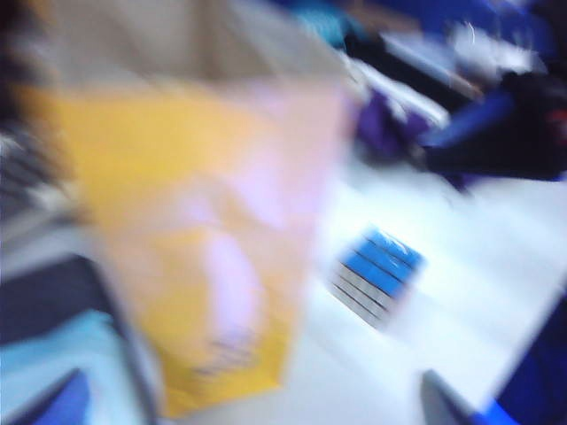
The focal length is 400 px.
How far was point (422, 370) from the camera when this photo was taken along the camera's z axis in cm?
34.6

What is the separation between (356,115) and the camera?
1.635 feet

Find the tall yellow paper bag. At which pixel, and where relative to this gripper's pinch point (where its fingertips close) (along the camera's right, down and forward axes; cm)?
[195, 239], offset (-3.1, -2.7, 7.3)

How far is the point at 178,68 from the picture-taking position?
0.240 m

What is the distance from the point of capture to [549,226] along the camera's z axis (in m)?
0.471

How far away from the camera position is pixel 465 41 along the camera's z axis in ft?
1.991

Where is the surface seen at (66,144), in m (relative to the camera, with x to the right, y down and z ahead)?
(-0.068, -0.021, 0.122)

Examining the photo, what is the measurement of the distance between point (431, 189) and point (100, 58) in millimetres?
396

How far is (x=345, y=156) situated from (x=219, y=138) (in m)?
0.416

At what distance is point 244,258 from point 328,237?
25.9 cm

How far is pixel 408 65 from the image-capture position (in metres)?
0.571

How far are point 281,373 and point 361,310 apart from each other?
9.9 cm

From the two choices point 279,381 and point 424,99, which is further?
point 424,99

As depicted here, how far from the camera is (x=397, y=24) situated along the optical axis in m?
0.777

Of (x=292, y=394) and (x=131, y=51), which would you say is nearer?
(x=131, y=51)

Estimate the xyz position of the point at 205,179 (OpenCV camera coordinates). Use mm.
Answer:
(-31, -12, 144)

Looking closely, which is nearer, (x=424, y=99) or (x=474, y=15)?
(x=424, y=99)

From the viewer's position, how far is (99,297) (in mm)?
351
